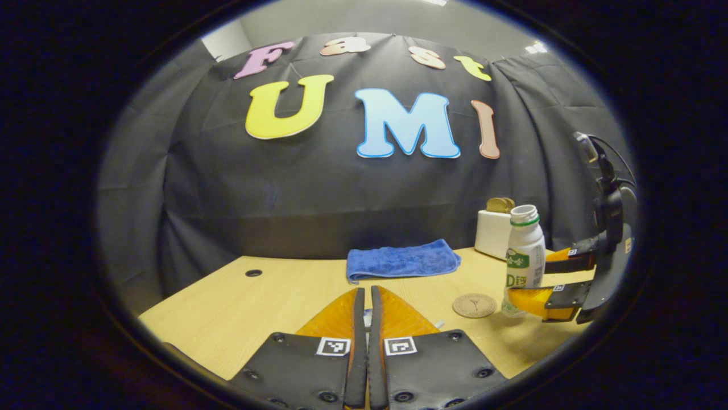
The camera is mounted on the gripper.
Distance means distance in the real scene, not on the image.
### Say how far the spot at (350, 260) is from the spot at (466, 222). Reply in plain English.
Just about 47.4 centimetres.

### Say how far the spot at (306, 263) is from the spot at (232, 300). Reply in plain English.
Just about 31.9 centimetres.

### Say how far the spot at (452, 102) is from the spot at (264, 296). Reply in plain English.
Just about 102.8 centimetres.

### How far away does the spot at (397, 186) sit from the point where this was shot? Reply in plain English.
It's roughly 62.2 centimetres from the lens.

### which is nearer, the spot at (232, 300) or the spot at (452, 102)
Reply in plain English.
That's the spot at (232, 300).

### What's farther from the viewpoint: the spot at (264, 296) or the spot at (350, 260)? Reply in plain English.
The spot at (350, 260), by depth.

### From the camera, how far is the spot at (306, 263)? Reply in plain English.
The camera is 59.2 centimetres from the spot at (306, 263).

